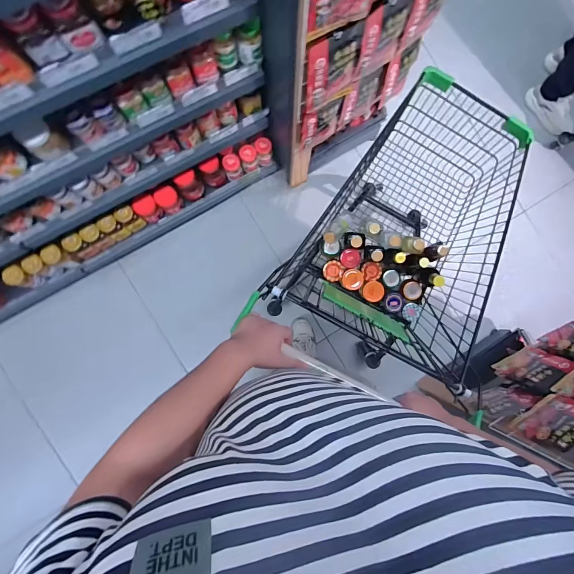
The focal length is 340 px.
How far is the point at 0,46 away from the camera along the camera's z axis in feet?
2.202

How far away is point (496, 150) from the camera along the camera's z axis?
92.7 centimetres

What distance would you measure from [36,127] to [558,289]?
1913 mm

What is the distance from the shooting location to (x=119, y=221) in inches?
51.07

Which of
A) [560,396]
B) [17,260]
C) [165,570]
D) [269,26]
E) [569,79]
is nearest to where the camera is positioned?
[165,570]

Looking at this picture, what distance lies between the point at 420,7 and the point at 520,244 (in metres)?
1.136

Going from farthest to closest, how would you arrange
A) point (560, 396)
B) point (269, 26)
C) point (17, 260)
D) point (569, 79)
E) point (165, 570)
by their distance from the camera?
point (569, 79) > point (17, 260) > point (269, 26) > point (560, 396) > point (165, 570)

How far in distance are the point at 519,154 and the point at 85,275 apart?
4.988ft

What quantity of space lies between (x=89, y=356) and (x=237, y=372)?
1345mm

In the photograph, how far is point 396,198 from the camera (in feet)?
3.673

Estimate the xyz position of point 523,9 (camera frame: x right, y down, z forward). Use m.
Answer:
(1.197, -1.394, 1.618)

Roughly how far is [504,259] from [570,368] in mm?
817

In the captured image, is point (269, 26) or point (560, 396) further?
point (269, 26)

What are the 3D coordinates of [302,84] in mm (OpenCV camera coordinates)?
(47, -507, 873)

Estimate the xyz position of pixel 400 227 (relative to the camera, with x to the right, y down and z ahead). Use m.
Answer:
(0.393, -0.201, 1.121)

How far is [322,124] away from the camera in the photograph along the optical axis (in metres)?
1.086

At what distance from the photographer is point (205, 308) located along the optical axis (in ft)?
5.254

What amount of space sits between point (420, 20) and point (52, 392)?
1.955m

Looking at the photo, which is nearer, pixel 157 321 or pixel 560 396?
pixel 560 396

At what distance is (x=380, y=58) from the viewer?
0.944 metres

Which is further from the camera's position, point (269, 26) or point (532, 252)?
point (532, 252)

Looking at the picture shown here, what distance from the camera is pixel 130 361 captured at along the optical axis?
5.373 ft

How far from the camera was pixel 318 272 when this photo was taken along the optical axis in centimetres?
111.2
